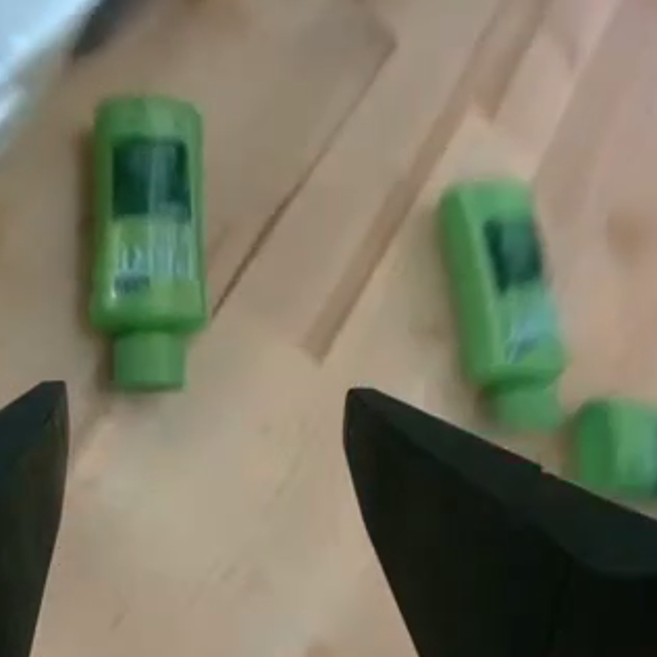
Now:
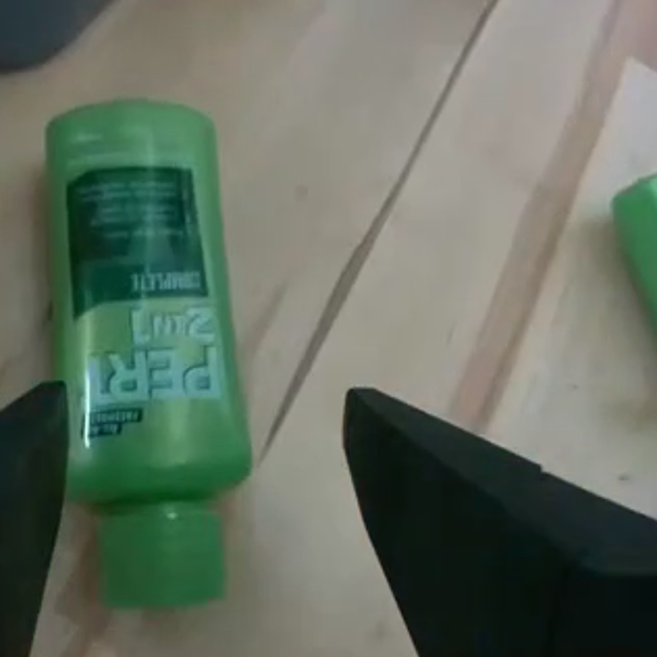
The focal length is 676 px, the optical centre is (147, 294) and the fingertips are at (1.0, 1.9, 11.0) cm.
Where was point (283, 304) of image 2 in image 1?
[230, 234]
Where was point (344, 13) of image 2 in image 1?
[291, 47]
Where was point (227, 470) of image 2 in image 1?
[191, 321]
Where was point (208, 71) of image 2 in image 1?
[198, 75]
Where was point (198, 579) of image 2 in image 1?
[169, 376]
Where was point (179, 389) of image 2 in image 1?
[170, 272]
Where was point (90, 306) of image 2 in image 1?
[122, 217]
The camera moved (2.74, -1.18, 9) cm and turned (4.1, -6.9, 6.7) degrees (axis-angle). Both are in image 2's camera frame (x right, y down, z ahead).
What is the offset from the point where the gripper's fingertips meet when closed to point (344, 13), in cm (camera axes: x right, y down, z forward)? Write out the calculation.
In image 1: (291, 47)
Lens distortion: small
With the camera's turn undone = (291, 47) rotated by (-4.1, 6.9, -6.7) degrees = (346, 74)
Disparity in y = 74 - 13 = 61 px
Pixels from centre = 74 - 294 = -220 px
Depth = (focal length · move down - pixels from centre · move ahead) / disparity = (676 · (-1.18) - (-220) · 9) / 61 = (-797.68 - (-1980)) / 61 = 1182.32 / 61 = 19.4 cm
Right of the camera = (x - centre x) · depth / focal length = (344 - 147) · 19.4 / 676 = 5.7 cm
Down from the camera = (y - centre y) · depth / focal length = (13 - 294) · 19.4 / 676 = -8.1 cm
Offset = (right, down, depth) - fingertips = (5.7, -8.1, 19.4) - (1.0, 1.9, 11.0) = (4.7, -10.0, 8.4) cm
Is that point where the fingertips would close? no
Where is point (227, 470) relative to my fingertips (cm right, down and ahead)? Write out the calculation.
In image 1: (191, 321)
Lens distortion: small
With the camera's turn undone = (191, 321) rotated by (-4.1, 6.9, -6.7) degrees = (280, 360)
Disparity in y = 360 - 470 = -110 px
Pixels from centre = 360 - 294 = 66 px
Depth = (focal length · move down - pixels from centre · move ahead) / disparity = (676 · (-1.18) - 66 · 9) / (-110) = (-797.68 - 594) / (-110) = -1391.68 / (-110) = 12.7 cm
Right of the camera = (x - centre x) · depth / focal length = (227 - 147) · 12.7 / 676 = 1.5 cm
Down from the camera = (y - centre y) · depth / focal length = (470 - 294) · 12.7 / 676 = 3.3 cm
Offset = (right, down, depth) - fingertips = (1.5, 3.3, 12.7) - (1.0, 1.9, 11.0) = (0.5, 1.4, 1.7) cm
Is that point where the fingertips would close? no
